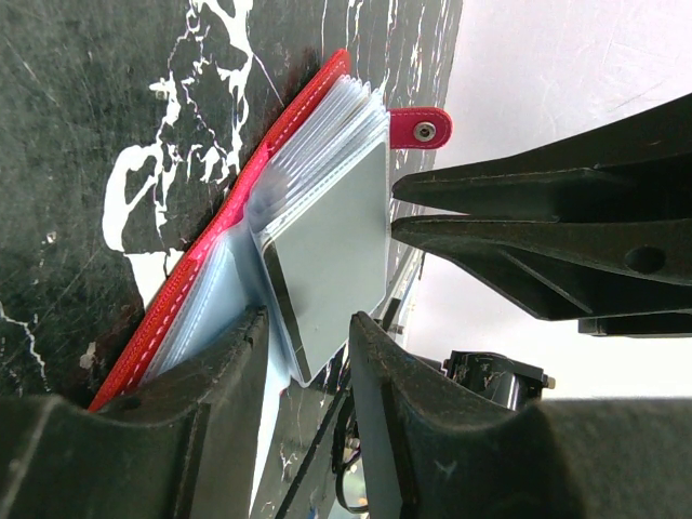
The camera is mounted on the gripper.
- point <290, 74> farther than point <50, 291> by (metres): 0.069
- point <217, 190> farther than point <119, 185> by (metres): 0.033
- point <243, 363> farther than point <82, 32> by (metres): 0.035
